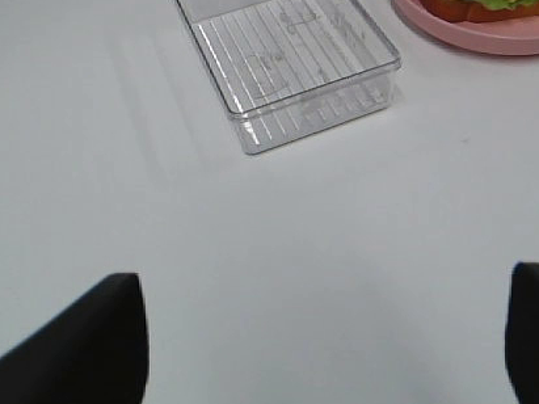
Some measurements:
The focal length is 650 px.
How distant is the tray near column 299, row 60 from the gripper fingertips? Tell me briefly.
The tray near column 299, row 60 is located 43.7 cm from the end effector's fingertips.
